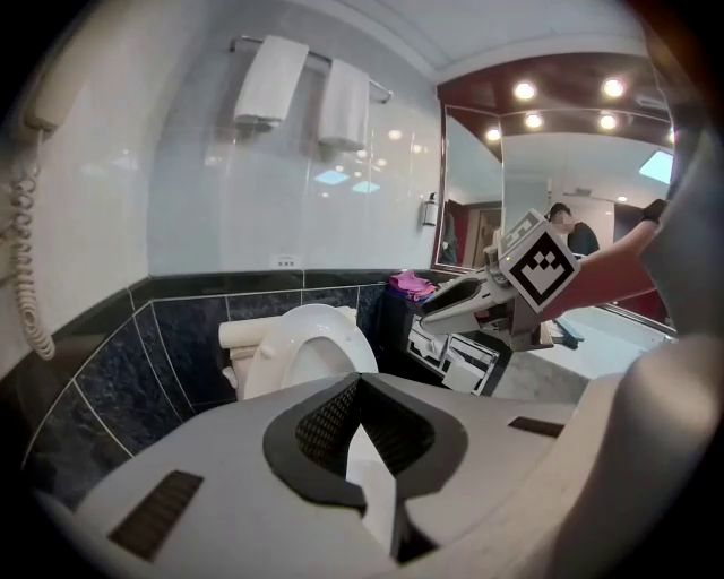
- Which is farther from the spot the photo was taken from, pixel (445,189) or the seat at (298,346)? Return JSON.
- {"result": "pixel (445,189)"}
